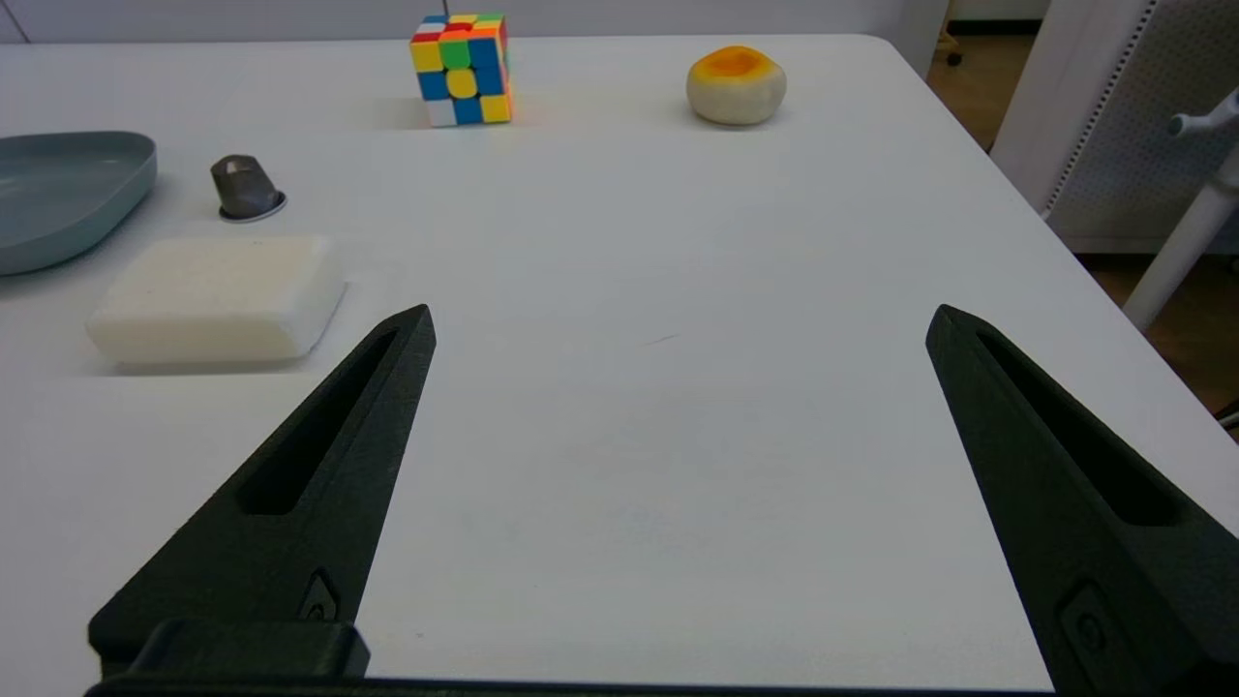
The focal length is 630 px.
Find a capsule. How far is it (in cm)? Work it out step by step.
Position in the image: (245, 186)
Edges: (241, 155), (256, 219)
Size in the image = sqrt((256 - 241)^2 + (219 - 155)^2) = 66 px
Physical size: about 4.0 cm
Distance = focal length * physical size / size in the image = 630 * 4.0 / 66 = 38.2 cm
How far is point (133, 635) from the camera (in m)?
0.066
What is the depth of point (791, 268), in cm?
35.3
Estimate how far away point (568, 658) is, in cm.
22.6
